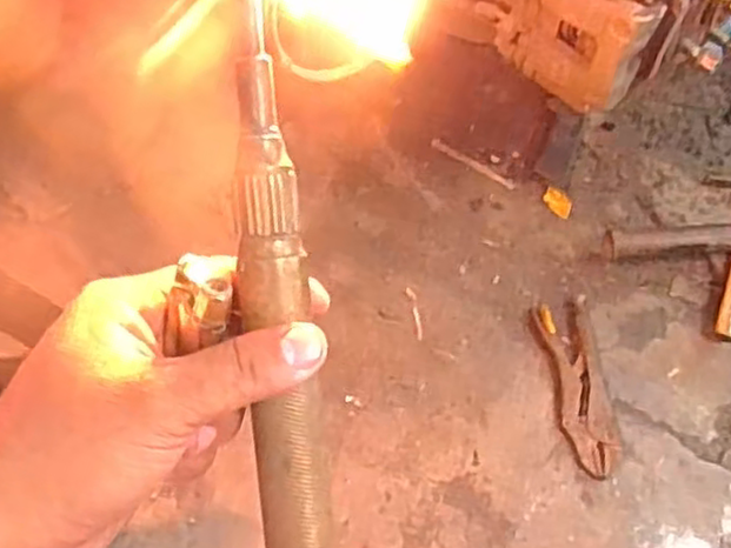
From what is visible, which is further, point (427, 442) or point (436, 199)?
point (436, 199)

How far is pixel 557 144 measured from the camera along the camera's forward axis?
1.07 metres

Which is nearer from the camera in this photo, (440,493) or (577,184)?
(440,493)

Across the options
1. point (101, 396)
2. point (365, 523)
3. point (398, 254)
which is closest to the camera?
point (101, 396)

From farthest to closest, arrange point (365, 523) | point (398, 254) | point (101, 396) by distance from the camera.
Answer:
1. point (398, 254)
2. point (365, 523)
3. point (101, 396)

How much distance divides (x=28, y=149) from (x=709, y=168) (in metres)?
0.85

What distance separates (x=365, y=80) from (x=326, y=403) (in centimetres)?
44.9

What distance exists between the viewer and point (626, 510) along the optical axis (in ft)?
2.79

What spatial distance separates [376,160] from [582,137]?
27.3 centimetres

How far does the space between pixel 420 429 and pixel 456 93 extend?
0.46 metres

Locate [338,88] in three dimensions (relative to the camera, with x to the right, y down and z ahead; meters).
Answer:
(-0.035, -0.242, 1.091)

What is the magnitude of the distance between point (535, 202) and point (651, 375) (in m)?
0.26

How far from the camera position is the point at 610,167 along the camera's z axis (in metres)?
1.07

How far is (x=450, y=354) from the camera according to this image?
0.93m

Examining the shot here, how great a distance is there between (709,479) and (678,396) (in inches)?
3.77

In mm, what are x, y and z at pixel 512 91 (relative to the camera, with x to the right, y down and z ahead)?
(194, -241, 1099)

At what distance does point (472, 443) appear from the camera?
0.87 meters

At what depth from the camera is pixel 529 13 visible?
0.74 m

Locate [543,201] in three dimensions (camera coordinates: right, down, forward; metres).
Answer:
(0.224, -0.091, 1.046)

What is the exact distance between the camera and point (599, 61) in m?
0.69

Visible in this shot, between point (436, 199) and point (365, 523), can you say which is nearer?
point (365, 523)

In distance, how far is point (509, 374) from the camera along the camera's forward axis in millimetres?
917

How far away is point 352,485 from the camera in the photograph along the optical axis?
84.6 centimetres
